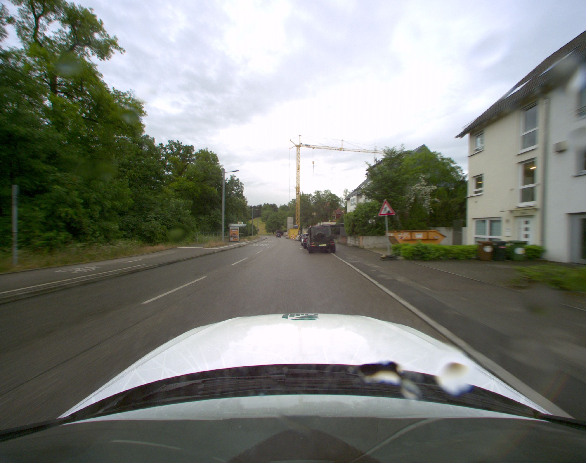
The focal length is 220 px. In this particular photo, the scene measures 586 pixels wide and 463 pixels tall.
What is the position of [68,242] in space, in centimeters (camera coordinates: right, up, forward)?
(-1153, -59, 1108)

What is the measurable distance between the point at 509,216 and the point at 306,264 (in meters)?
11.7

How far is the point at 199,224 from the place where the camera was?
40.1 meters

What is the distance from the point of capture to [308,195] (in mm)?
76560

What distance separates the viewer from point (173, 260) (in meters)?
11.9

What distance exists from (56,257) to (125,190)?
800 cm

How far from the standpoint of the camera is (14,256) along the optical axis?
8.52 meters

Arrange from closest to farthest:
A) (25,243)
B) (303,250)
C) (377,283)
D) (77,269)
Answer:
(377,283) < (77,269) < (25,243) < (303,250)

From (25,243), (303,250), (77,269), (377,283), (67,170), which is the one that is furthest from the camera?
(303,250)

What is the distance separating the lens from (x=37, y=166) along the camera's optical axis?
10.4 m

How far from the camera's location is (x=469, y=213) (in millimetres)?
15174

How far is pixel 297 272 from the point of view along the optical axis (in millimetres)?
8481

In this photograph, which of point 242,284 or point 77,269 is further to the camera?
point 77,269

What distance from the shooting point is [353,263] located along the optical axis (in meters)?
10.1

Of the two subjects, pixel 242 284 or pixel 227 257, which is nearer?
pixel 242 284

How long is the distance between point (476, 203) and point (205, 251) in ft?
64.0

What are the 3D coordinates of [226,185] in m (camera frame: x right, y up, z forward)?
(-14.52, 9.03, 45.36)

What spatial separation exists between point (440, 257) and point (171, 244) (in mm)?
20543

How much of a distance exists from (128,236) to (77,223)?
302 inches

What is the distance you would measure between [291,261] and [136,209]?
18368 mm

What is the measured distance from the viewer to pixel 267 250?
1935cm

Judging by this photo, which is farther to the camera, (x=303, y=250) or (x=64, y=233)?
(x=303, y=250)

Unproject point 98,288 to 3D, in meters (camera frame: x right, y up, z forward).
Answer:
(-5.96, -1.71, 6.57)
